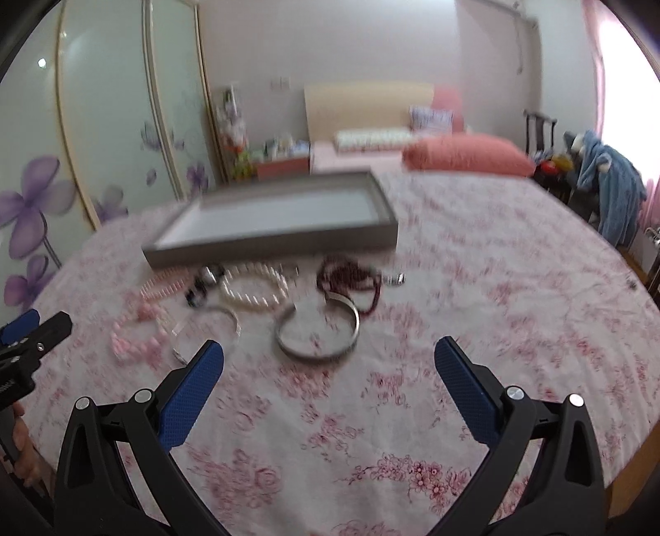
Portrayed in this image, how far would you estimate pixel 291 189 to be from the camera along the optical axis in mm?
428

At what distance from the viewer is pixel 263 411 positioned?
0.471ft

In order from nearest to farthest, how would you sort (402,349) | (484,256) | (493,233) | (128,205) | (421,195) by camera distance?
(402,349) < (484,256) < (493,233) < (421,195) < (128,205)

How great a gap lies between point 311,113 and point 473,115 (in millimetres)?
1632

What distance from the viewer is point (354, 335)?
0.606ft

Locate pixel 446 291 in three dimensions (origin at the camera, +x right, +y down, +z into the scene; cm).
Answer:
(10.7, 2.2, 21.4)

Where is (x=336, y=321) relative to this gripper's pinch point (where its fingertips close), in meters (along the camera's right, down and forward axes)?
(0.005, 0.007, 0.072)

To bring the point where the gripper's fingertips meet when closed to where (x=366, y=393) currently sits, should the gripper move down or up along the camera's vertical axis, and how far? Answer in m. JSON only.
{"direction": "down", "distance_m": 0.045}

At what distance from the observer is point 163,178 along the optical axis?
1.306 m

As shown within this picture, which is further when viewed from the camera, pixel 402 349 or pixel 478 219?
pixel 478 219

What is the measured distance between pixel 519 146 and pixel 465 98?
920mm

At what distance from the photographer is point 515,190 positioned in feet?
1.335

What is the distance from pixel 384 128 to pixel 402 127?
0.168 metres

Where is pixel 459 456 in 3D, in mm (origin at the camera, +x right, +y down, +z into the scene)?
(76, 111, 103)

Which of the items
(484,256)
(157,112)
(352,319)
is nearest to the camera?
(352,319)

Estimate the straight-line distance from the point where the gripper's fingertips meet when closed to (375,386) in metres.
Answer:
0.056

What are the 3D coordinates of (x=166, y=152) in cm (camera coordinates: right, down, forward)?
(-107.3, -76.0, 130.0)

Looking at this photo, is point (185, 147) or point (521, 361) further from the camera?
point (185, 147)

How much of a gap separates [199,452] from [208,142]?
7.794ft

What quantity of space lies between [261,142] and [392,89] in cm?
130.0

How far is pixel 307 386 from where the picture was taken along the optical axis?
15.8 centimetres

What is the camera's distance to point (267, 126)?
6.651ft

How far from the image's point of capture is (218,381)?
162 mm

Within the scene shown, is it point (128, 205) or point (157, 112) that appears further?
point (157, 112)

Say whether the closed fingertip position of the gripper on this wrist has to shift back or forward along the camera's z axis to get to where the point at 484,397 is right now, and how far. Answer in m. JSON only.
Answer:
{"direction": "back", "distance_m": 0.068}

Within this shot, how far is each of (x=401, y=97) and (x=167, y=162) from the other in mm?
1963

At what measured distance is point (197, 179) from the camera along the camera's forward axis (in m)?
1.730
